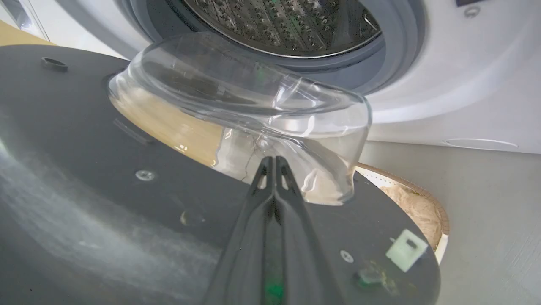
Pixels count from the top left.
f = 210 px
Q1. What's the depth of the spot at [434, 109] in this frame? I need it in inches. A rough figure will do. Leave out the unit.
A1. 10

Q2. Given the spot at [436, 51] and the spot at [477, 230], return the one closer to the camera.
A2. spot at [436, 51]

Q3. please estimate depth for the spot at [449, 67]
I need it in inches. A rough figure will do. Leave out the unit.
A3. 8

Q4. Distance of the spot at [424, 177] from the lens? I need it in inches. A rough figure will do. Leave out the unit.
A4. 20

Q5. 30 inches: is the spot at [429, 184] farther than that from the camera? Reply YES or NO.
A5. NO

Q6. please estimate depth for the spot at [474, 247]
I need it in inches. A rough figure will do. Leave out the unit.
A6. 16

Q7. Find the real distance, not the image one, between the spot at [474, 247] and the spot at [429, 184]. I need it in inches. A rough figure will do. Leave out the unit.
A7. 6

